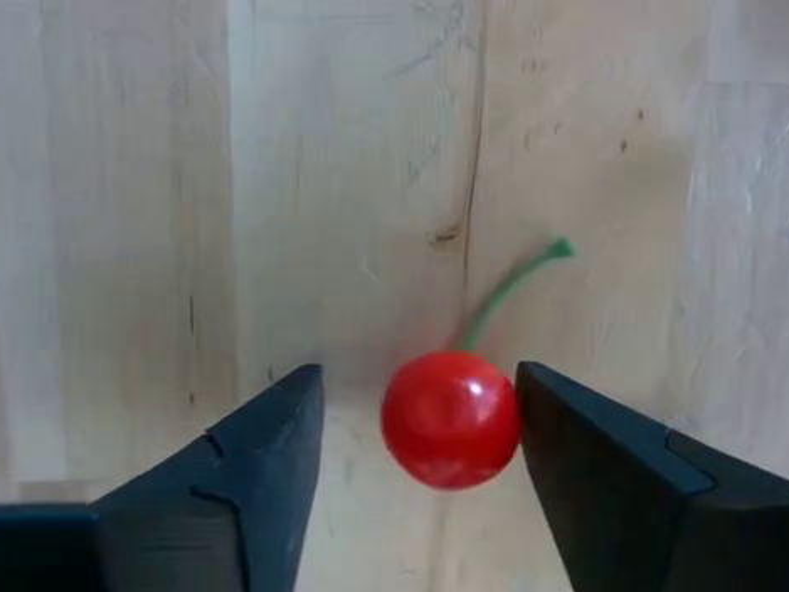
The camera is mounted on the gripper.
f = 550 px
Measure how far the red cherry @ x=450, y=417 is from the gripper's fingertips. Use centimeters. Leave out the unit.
1.6
